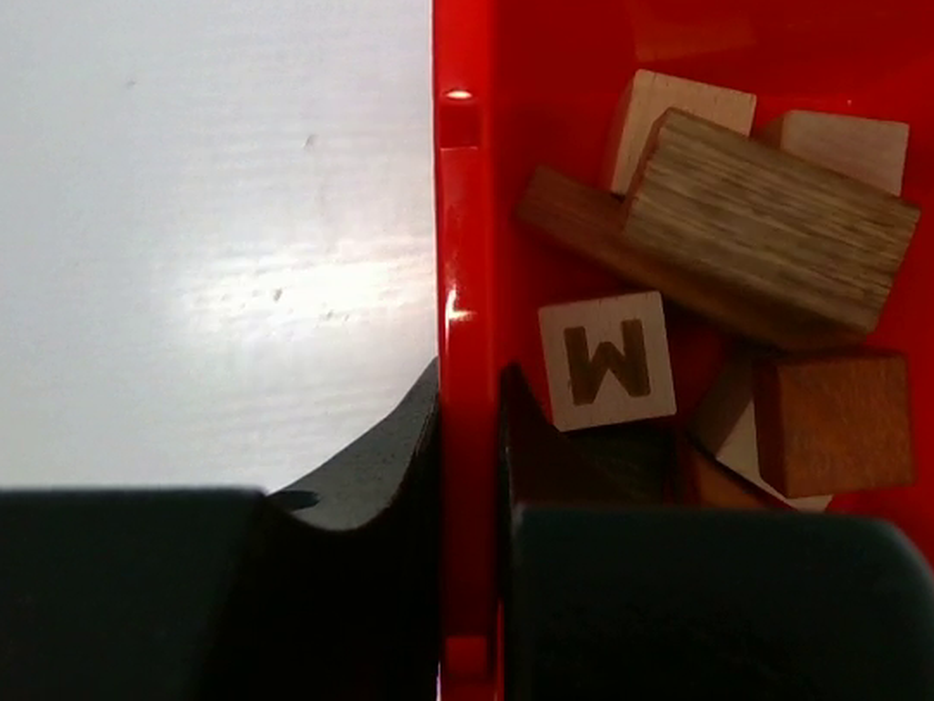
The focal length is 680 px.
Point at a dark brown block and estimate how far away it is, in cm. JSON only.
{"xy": [831, 411], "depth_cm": 14.8}
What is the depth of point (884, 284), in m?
0.147
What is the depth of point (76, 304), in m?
0.191
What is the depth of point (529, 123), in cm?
18.3
